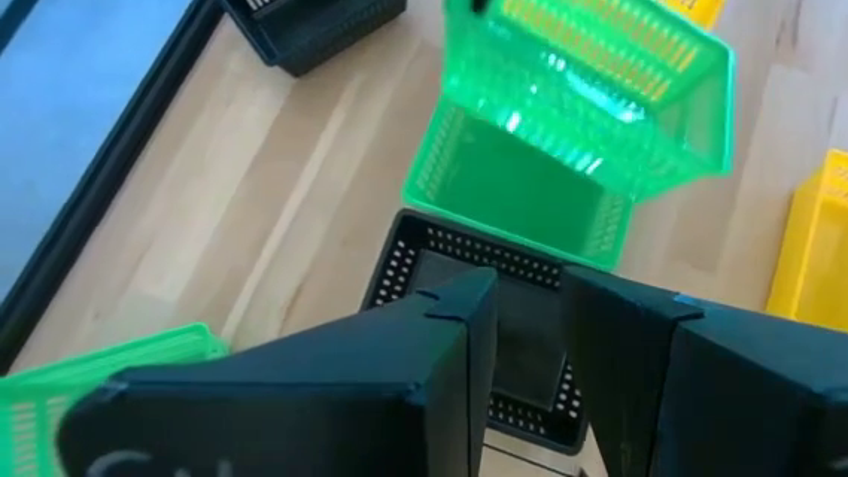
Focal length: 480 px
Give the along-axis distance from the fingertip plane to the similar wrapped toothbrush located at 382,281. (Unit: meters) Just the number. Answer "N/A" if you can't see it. N/A
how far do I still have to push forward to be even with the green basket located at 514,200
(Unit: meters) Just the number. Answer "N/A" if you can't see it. 0.314
